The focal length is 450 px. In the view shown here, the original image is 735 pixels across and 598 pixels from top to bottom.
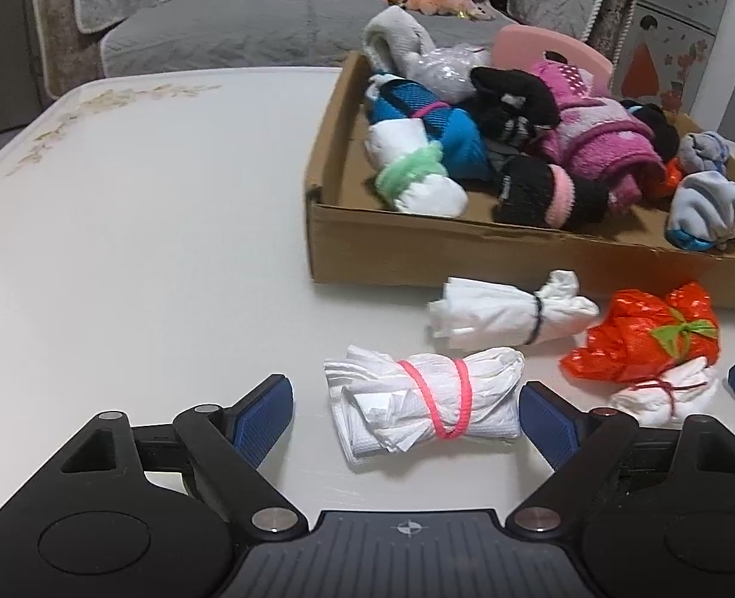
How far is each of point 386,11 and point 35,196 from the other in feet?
0.947

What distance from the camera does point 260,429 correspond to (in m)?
0.118

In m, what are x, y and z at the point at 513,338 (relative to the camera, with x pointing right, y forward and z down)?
(0.058, 0.173, 0.016)

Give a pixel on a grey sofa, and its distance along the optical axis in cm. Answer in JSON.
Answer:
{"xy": [267, 9], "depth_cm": 98.0}

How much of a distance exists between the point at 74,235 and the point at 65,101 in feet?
0.947

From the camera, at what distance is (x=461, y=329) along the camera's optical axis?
16.9cm

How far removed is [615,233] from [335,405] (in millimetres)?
207

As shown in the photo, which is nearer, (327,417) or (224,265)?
(327,417)

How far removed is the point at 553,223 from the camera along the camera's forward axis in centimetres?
21.5

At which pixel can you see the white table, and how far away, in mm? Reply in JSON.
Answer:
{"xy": [130, 250], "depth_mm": 220}

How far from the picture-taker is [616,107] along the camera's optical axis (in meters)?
0.227

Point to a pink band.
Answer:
[466,395]

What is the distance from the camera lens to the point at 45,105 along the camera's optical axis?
145.1cm

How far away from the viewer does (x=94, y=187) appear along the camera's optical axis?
10.27 inches

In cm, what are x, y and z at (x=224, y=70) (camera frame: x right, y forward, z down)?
(-15.9, 41.8, -24.2)

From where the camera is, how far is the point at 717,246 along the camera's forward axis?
243mm

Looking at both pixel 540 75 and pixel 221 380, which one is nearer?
pixel 221 380

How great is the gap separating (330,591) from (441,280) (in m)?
0.153

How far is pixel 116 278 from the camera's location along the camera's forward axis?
20.5 cm

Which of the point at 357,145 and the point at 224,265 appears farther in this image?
the point at 357,145
